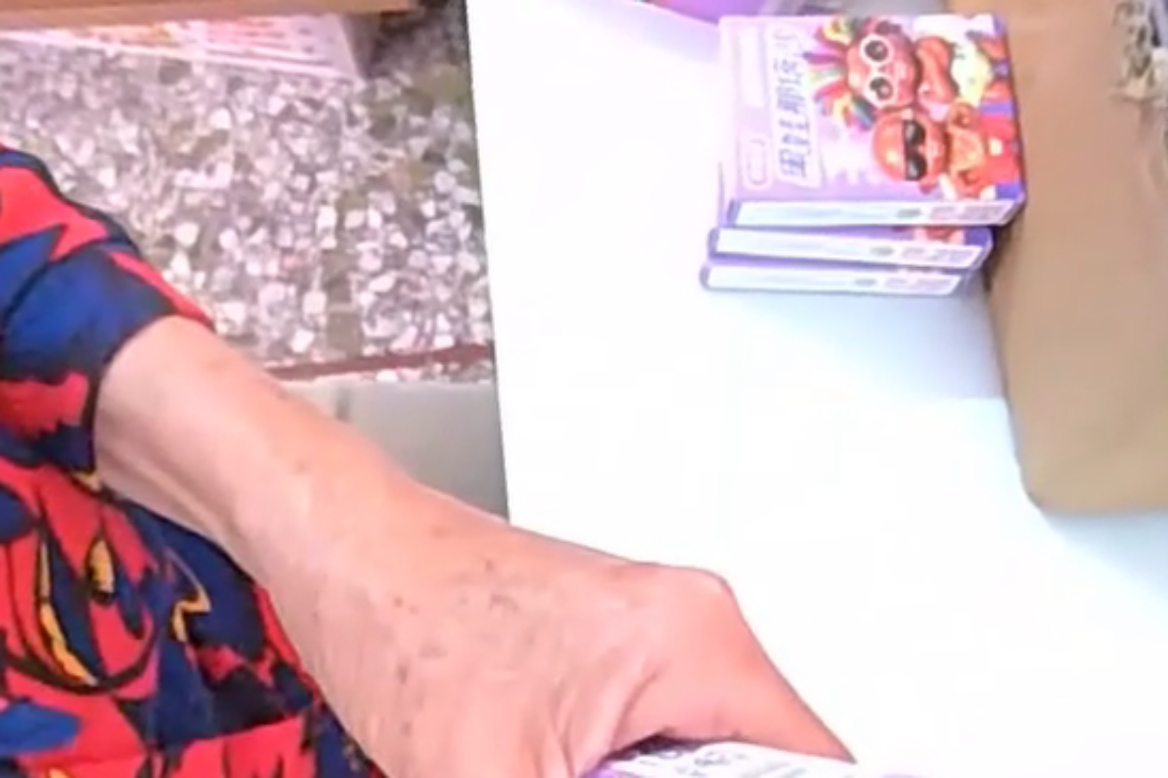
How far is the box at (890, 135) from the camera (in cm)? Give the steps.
Edge pixels: (720, 117), (1018, 117)
Actual size ≈ 9.5 cm
Apparent size = 1018 − 720 = 298 px
Focal length ≈ 1330 px
Distance from the camera = focal length × actual size ÷ apparent size = 1330 × 9.5 ÷ 298 = 42.4 cm
